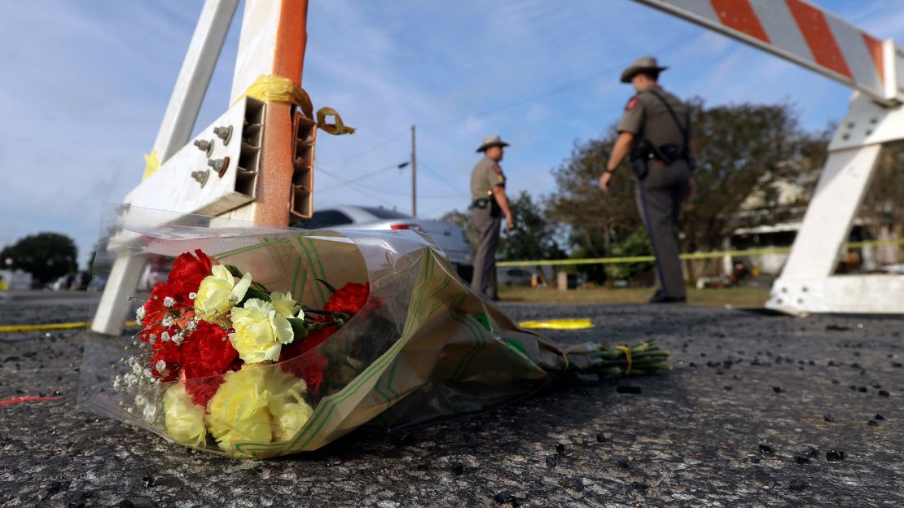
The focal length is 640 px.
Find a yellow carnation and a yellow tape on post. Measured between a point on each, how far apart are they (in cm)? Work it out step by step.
Yellow carnation: at (240, 409), depth ≈ 45.2 cm
Yellow tape on post: at (296, 98), depth ≈ 71.5 cm
Gap across the image ≈ 28.7 cm
Depth gap = 71.5 - 45.2 = 26.3 cm
Total distance = √(gap across the image² + depth gap²) = √(28.7² + 26.3²) = 38.9 cm
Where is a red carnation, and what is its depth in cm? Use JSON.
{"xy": [207, 352], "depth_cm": 48.1}
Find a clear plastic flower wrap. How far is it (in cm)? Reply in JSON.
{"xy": [309, 338], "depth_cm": 49.4}
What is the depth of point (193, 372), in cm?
48.6
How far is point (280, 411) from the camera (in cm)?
46.7
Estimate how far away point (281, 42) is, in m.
0.721
